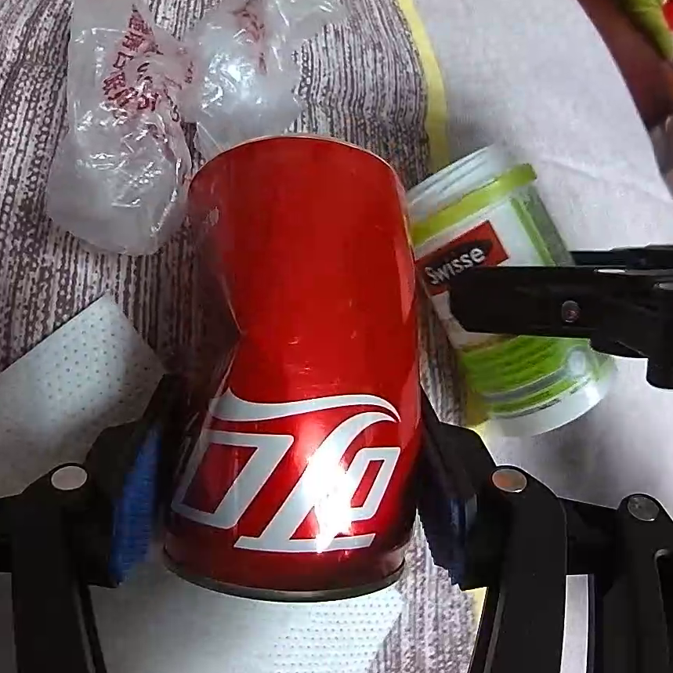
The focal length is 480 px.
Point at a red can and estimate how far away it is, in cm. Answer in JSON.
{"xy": [292, 493], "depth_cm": 7.3}
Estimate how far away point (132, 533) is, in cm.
7.1
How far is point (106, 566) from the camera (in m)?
0.063
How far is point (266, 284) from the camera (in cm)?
8.6
